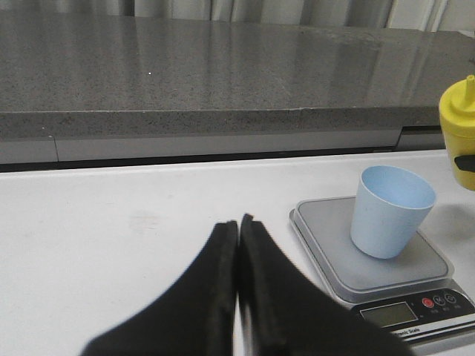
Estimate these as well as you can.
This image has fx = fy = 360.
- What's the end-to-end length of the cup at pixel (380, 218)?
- 10.0cm
